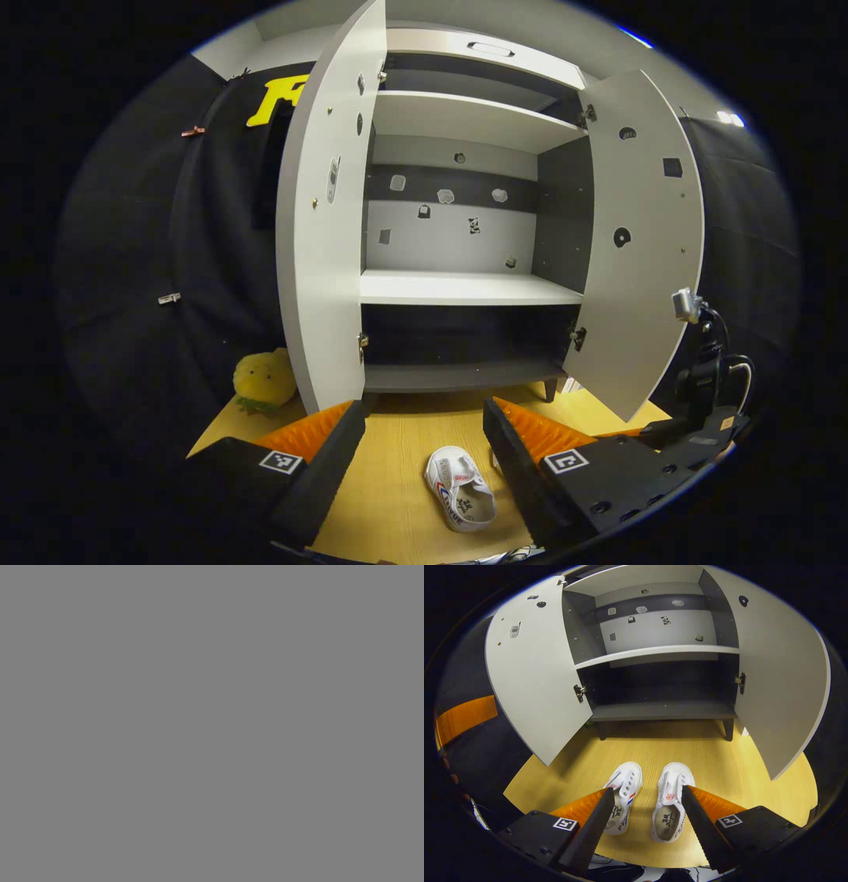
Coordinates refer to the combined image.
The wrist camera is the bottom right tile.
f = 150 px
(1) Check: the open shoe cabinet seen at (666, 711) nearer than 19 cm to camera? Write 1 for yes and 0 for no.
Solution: 0
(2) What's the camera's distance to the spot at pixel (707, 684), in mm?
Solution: 535 mm
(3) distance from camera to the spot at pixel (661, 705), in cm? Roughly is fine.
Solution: 45 cm
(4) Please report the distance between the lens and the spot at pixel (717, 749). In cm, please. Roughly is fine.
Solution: 39 cm
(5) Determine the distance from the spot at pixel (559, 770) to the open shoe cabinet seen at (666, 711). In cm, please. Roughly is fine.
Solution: 45 cm
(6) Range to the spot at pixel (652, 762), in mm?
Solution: 415 mm
